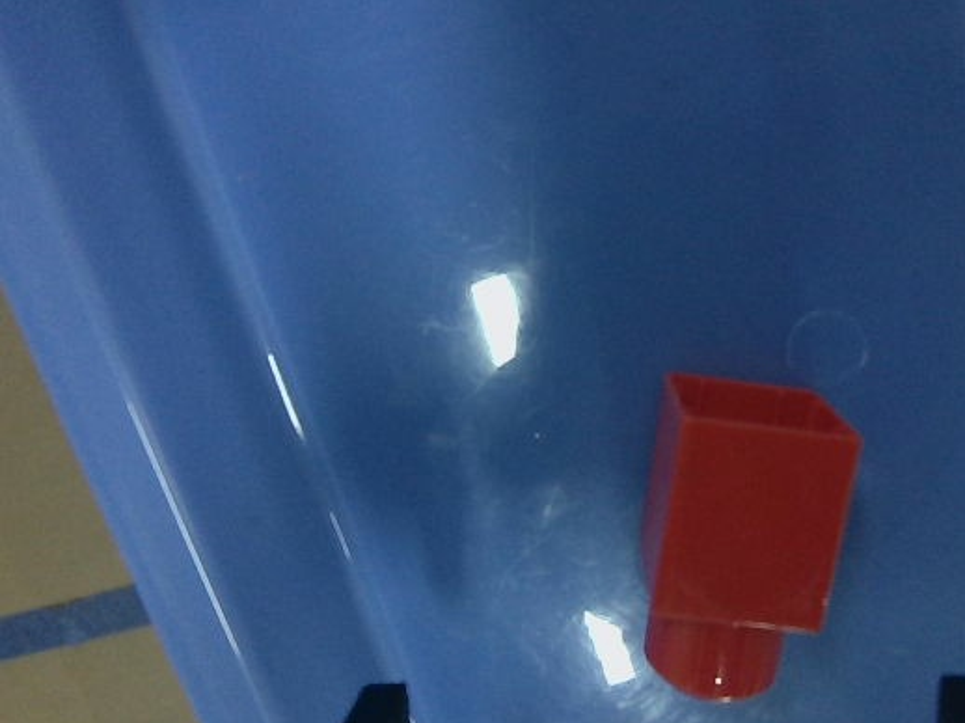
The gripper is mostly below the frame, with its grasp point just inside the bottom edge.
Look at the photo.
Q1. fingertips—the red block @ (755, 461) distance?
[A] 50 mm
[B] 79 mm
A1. [A]

